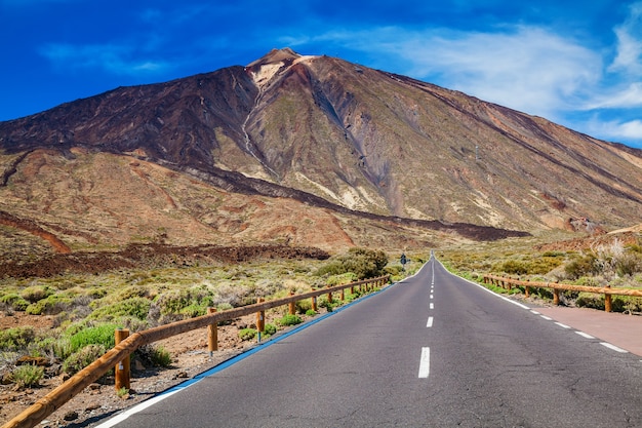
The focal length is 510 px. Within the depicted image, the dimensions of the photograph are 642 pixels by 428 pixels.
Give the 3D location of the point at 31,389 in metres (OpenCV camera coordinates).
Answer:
(-4.53, 2.74, 7.90)

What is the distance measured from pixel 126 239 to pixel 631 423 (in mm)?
79104

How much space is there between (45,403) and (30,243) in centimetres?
6558

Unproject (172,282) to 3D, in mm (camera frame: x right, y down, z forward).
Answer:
(-11415, 5293, 38906)

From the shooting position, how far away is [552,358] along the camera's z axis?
27.5 ft

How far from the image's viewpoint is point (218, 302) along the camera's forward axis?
20141 millimetres

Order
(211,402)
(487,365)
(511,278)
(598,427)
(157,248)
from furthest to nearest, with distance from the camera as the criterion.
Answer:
(157,248)
(511,278)
(487,365)
(211,402)
(598,427)

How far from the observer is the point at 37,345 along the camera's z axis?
35.1 feet

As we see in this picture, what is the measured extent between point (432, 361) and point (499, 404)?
2.59m

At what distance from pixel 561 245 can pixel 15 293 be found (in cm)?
6346

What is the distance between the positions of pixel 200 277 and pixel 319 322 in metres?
32.3

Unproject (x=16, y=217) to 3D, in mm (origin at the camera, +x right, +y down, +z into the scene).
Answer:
(-42444, 429, 70500)

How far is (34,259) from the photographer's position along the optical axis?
5462cm

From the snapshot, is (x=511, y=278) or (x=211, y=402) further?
(x=511, y=278)

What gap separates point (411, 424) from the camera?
5.14 metres

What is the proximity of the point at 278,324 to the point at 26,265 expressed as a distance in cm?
4577

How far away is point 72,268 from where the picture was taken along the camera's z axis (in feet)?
175

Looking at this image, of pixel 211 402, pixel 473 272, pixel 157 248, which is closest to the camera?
pixel 211 402

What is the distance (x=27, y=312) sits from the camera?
2345cm

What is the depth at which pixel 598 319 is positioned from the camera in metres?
13.5

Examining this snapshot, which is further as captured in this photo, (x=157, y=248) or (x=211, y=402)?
(x=157, y=248)

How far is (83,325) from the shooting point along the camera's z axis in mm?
14203
